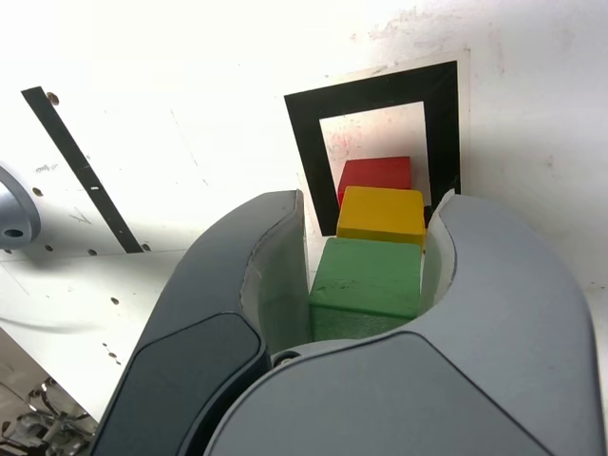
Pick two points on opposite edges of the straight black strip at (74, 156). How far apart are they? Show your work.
Real span: about 14.8 cm
Opposite edges: (30, 89), (137, 252)
Span in pixels = sqrt((137 - 30)^2 + (252 - 89)^2) = 195 px
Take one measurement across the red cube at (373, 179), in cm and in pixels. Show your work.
Real span: about 4.1 cm
Opposite edges: (339, 184), (411, 175)
Span in pixels = sqrt((411 - 339)^2 + (184 - 175)^2) = 73 px
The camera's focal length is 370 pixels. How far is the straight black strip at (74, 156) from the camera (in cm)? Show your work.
Depth = focal length * real span / span in pixels = 370 * 14.8 / 195 = 28.1 cm
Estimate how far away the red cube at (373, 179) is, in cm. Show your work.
Depth = focal length * real span / span in pixels = 370 * 4.1 / 73 = 20.8 cm
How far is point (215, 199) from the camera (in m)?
0.282
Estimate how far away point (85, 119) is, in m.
0.265
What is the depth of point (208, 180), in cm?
27.3
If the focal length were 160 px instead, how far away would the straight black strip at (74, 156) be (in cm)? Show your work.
Depth = focal length * real span / span in pixels = 160 * 14.8 / 195 = 12.1 cm
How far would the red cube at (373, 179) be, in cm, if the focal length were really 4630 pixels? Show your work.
Depth = focal length * real span / span in pixels = 4630 * 4.1 / 73 = 260.0 cm
